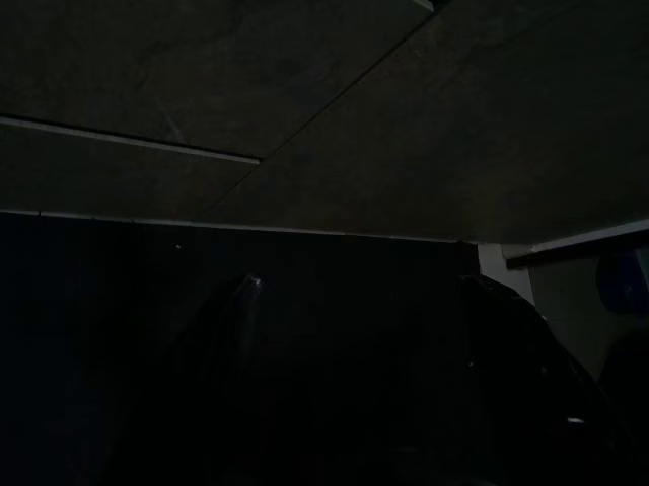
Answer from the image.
[INFO] depth reading for the surface at (469, 135) (centimetres): 43.3
[INFO] the surface at (284, 207) camera range (centimetres): 64.5
[INFO] farther of the surface at (471, 130) and the surface at (67, 297): surface at (67, 297)
[INFO] the surface at (556, 137) camera depth (centimetres): 45.5
[INFO] estimated 3D distance, the surface at (471, 130) to the surface at (284, 207) (centimetres): 31.3
[INFO] the surface at (221, 179) z-depth (centimetres): 51.7
[INFO] true distance the surface at (67, 297) to the surface at (469, 135) (centimetres): 59.9
[INFO] the surface at (622, 53) distance from viewpoint (centimetres): 32.3
